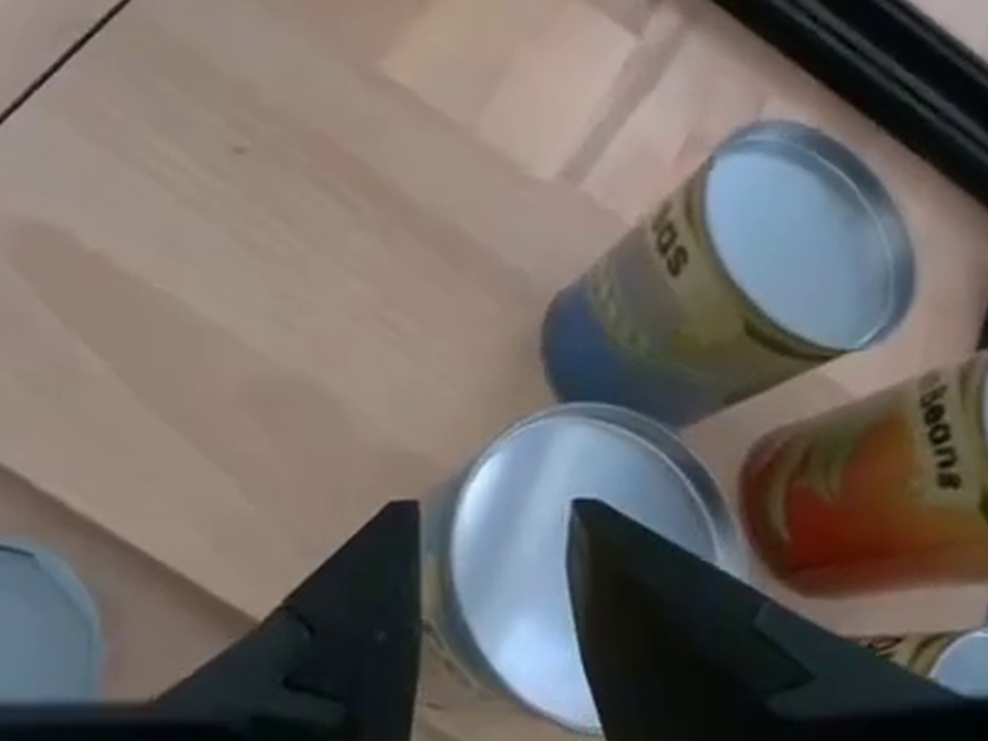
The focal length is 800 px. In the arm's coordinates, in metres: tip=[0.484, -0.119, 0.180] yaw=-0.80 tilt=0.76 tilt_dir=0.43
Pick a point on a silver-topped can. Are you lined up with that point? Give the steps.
Silver-topped can: pixel (520, 547)
Spot straight below the gripper: (318, 632)
Offset right in the picture ≈ 0.023 m
Offset up in the picture ≈ 0.009 m
Picture right, in the arm's axes = (cos(yaw), sin(yaw)) = (cos(-0.80), sin(-0.80)) = (0.697, -0.717)
Picture up, in the arm's axes = (-sin(yaw), cos(yaw)) = (0.717, 0.697)
Move = offset right × picture right + offset up × picture up = 0.023 × (0.697, -0.717) + 0.009 × (0.717, 0.697) = (0.022, -0.010) m
Target = tip + move = (0.484, -0.119) + (0.022, -0.010) = (0.506, -0.129) m
Distance to move = √(0.022² + (-0.010)²) = 0.024 m
Lined up (within 0.02 m)? 0.024 ≥ 0.02, so no
